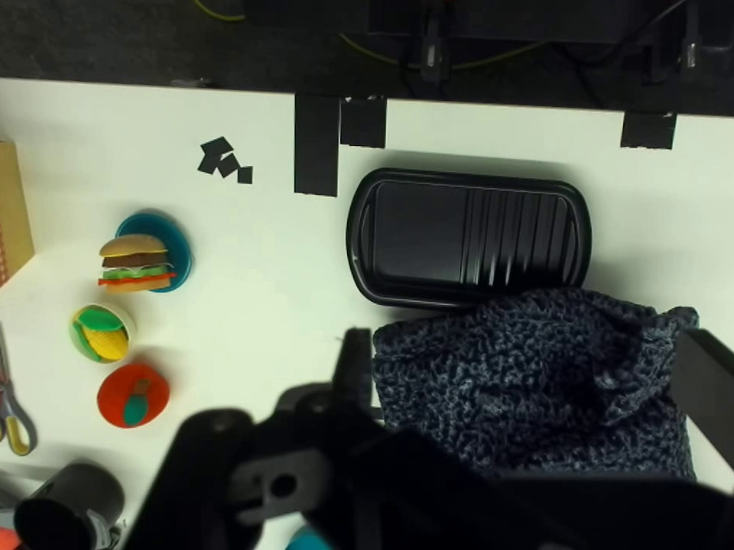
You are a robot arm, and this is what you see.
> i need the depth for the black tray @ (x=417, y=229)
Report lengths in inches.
24.4 inches
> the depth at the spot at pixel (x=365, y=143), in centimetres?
61.5 centimetres
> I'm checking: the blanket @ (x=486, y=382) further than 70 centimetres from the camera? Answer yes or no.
no
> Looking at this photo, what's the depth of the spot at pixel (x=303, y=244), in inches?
26.4 inches
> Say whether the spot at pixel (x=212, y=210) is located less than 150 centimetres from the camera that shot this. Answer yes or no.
yes
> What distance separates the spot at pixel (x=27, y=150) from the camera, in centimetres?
71.4 centimetres
